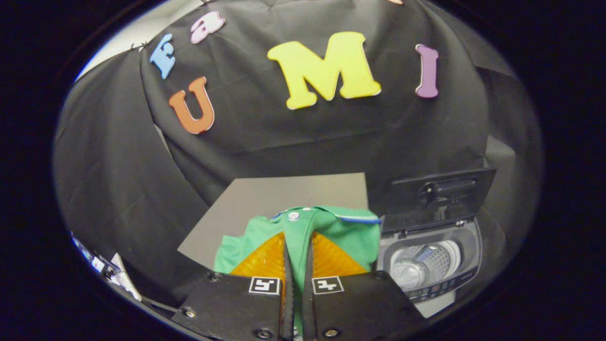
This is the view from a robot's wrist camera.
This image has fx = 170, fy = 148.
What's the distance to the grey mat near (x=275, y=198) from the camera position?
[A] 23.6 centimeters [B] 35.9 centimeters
B
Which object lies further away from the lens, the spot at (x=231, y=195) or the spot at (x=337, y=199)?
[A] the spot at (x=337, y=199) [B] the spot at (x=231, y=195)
B
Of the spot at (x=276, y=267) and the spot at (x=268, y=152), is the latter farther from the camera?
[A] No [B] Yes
B
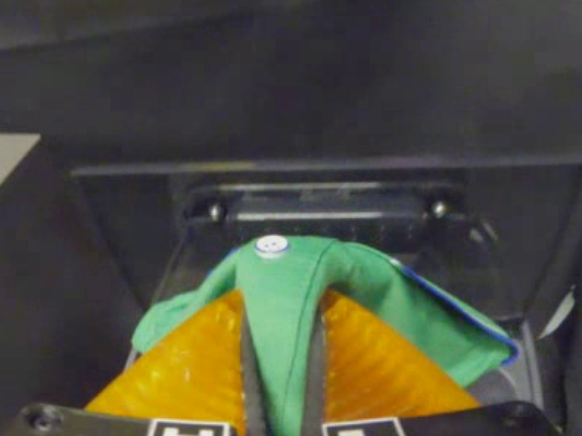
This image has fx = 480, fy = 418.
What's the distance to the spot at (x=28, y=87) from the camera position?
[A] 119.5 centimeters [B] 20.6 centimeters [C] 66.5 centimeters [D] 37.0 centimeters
C
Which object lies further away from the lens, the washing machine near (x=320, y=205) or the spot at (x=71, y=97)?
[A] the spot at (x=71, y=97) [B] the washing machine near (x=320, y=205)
A
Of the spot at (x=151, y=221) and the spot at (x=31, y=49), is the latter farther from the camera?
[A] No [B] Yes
B
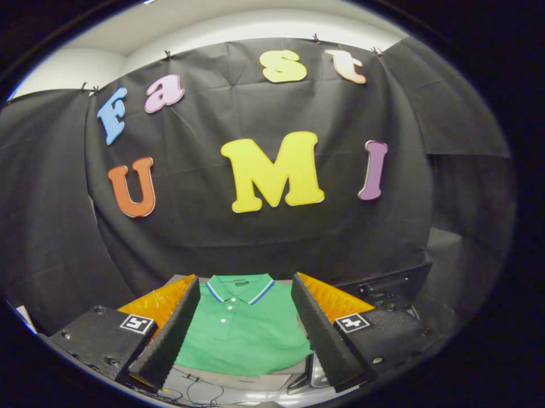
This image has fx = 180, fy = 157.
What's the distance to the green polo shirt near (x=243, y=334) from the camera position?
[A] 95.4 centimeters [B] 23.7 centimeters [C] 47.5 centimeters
B
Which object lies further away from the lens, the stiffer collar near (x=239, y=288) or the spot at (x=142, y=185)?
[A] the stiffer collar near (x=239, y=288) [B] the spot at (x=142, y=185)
B
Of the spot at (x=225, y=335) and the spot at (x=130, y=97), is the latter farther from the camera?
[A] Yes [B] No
A
